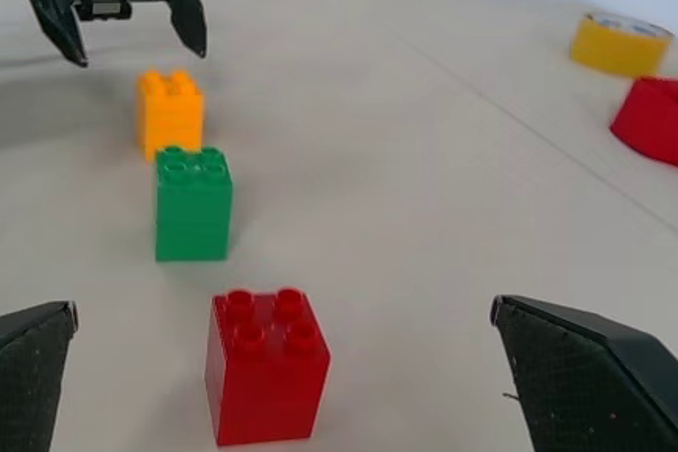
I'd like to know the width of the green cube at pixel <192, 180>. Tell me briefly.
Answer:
Around 3.1cm across.
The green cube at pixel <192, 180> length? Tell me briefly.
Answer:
4.7cm end to end.
